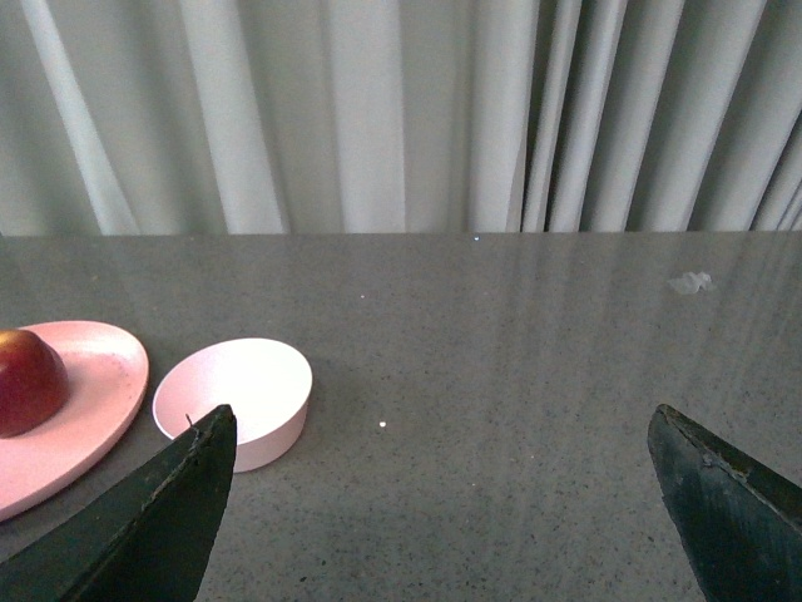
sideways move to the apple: 30.5 cm left
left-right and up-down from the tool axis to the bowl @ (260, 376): 13.6 cm left, then 20.9 cm down
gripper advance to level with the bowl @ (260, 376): 28.0 cm
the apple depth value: 39.9 cm
